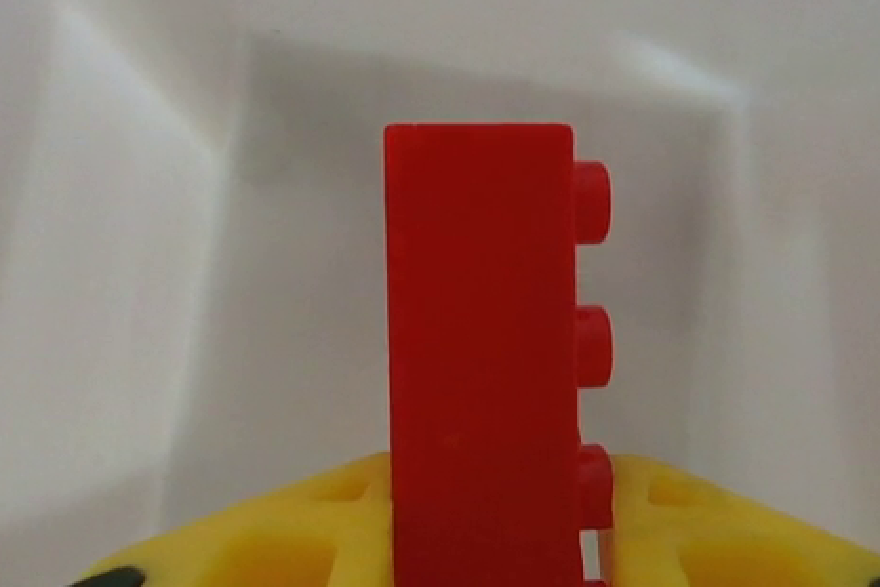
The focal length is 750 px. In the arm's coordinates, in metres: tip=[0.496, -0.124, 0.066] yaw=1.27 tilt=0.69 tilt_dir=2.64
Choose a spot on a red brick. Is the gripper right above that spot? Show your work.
Red brick: at (480, 384)
Where the gripper would land: (505, 496)
Error right in the picture ~ -0.006 m
Error up in the picture ~ 0.014 m
Picture right, in the arm's axes = (cos(yaw), sin(yaw)) = (cos(1.27), sin(1.27)) = (0.296, 0.955)
Picture up, in the arm's axes = (-sin(yaw), cos(yaw)) = (-0.955, 0.296)
Move = error right * picture right + error up * picture up = -0.006 * (0.296, 0.955) + 0.014 * (-0.955, 0.296) = (-0.015, -0.002) m
Goal = tip + move = (0.496, -0.124) + (-0.015, -0.002) = (0.481, -0.126) m
Length of the move = sqrt((-0.015)**2 + (-0.002)**2) = 0.015 m
Lined up (within 0.02 m)? 0.015 < 0.02, so yes
